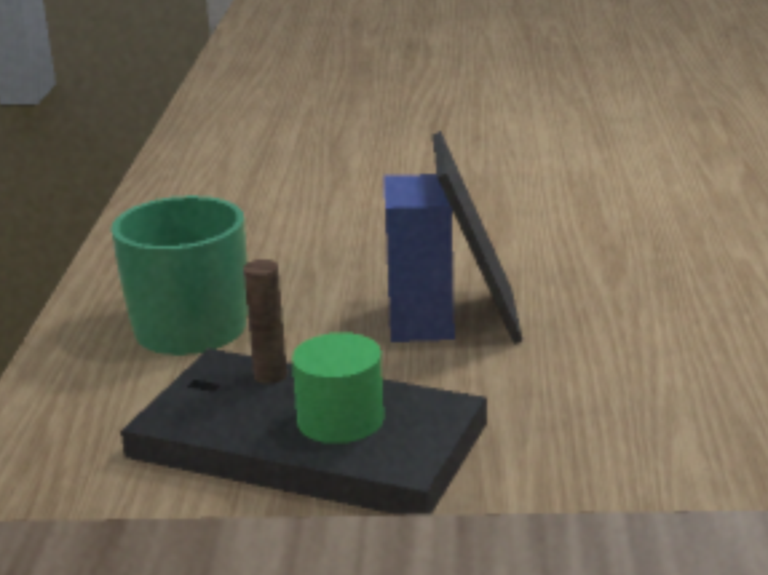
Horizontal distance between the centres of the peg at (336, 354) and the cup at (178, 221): 17.7 cm
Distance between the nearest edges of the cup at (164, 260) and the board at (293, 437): 2.5 cm
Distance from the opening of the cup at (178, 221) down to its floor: 7.3 cm
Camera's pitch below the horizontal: 27 degrees
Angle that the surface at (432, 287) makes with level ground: 90 degrees
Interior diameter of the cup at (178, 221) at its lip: 7.2 cm
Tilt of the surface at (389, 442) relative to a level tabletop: 1 degree
